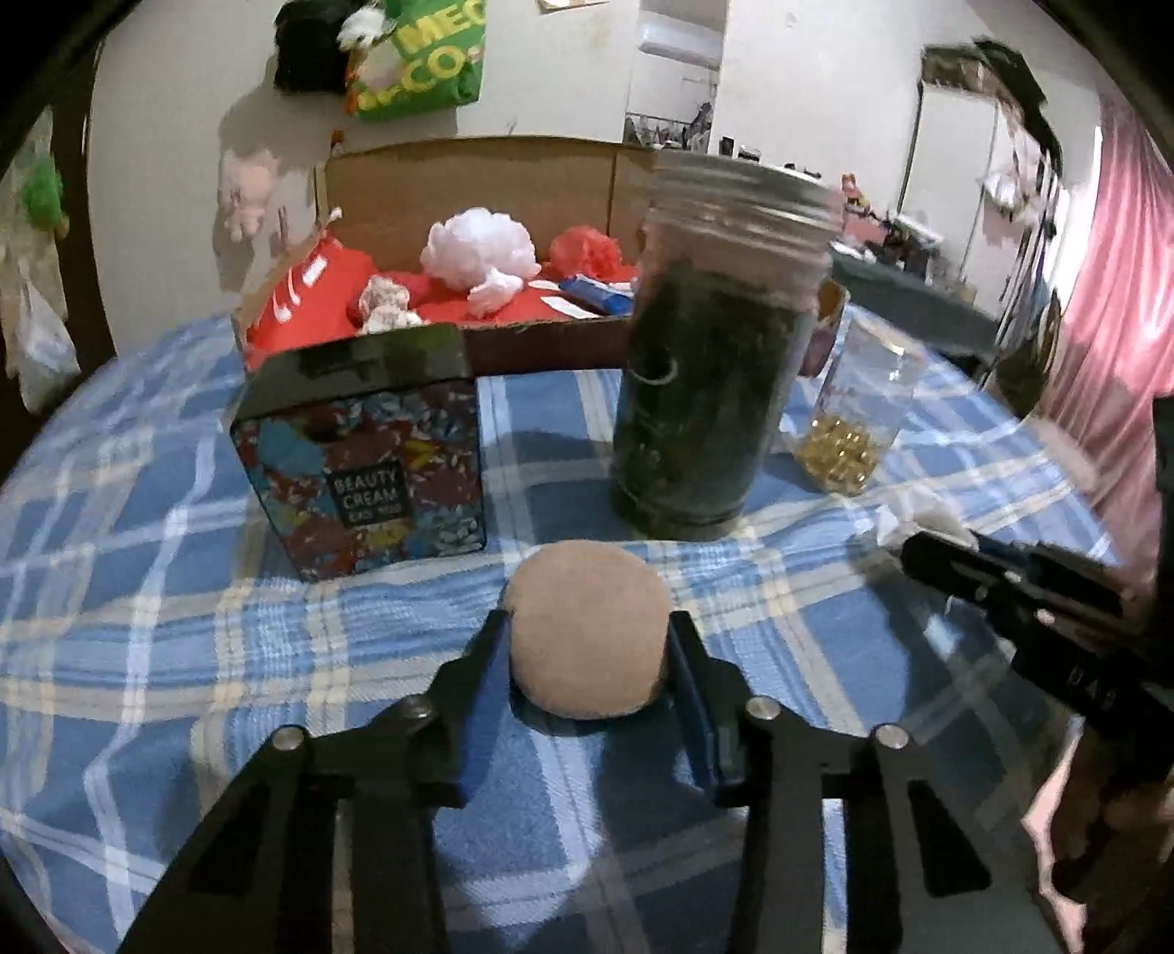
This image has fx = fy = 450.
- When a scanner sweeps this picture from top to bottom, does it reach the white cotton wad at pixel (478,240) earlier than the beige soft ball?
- Yes.
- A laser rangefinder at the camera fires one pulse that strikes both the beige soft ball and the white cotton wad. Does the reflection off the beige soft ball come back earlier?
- Yes.
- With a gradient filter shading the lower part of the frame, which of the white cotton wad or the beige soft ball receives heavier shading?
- The beige soft ball.
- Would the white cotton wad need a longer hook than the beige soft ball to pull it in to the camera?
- Yes.
